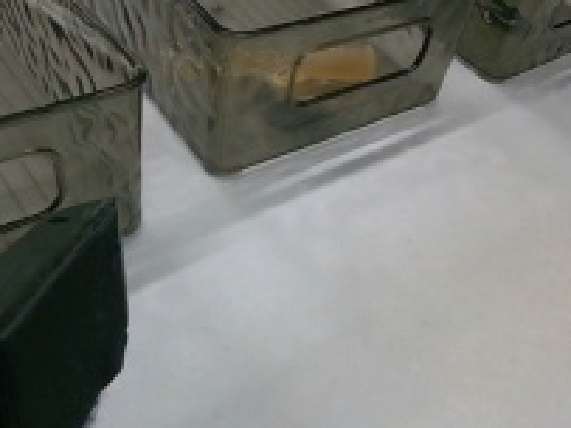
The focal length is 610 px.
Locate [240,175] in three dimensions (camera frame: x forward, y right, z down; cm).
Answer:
(28.5, -2.1, -1.8)

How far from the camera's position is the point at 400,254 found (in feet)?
0.874

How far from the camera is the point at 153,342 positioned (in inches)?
8.74

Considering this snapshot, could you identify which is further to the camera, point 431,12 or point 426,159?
point 426,159

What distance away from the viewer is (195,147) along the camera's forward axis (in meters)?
0.284

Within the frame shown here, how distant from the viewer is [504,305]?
25.5 cm

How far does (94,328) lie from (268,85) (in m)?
0.183

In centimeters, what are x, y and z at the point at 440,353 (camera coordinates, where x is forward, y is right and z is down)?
(23.5, 6.0, 5.3)

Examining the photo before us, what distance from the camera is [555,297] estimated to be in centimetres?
26.2

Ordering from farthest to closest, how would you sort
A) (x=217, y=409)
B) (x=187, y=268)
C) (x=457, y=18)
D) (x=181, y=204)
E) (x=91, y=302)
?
(x=457, y=18)
(x=181, y=204)
(x=187, y=268)
(x=217, y=409)
(x=91, y=302)

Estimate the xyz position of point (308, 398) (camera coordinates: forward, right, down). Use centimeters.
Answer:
(21.5, 0.8, 6.4)

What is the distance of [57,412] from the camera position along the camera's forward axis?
7.6 centimetres

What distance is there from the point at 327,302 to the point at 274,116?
8.6 cm

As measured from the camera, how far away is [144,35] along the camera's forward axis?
0.289m

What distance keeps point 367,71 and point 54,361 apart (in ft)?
0.933

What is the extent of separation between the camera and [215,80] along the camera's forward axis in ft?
0.804

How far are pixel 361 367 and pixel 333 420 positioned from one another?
0.078 feet

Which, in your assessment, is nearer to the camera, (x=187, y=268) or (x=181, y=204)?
(x=187, y=268)

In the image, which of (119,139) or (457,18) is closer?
(119,139)

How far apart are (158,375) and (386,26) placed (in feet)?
0.575

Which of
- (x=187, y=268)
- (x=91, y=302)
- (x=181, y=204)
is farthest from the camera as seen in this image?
(x=181, y=204)

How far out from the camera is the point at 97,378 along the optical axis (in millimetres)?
88

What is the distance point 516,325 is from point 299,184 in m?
0.113
